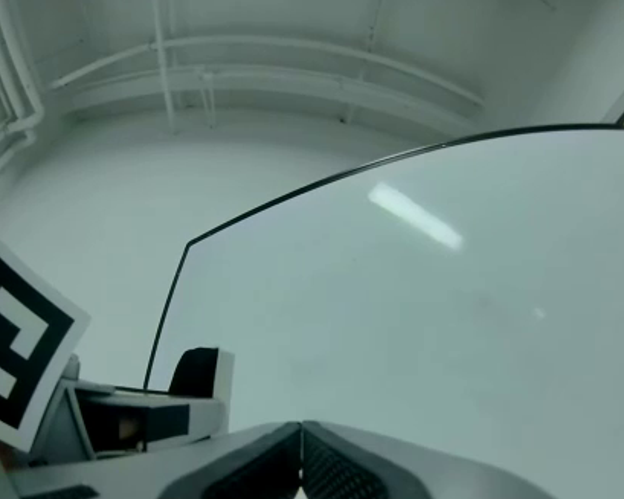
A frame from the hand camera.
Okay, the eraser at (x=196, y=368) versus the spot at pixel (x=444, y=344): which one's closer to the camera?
The eraser at (x=196, y=368).
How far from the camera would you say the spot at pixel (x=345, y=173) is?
Approx. 445 mm.
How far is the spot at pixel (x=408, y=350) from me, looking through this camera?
Approx. 208 mm.
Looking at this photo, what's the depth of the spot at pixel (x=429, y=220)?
Approx. 294 mm.
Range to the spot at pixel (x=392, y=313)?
Approx. 240 mm.
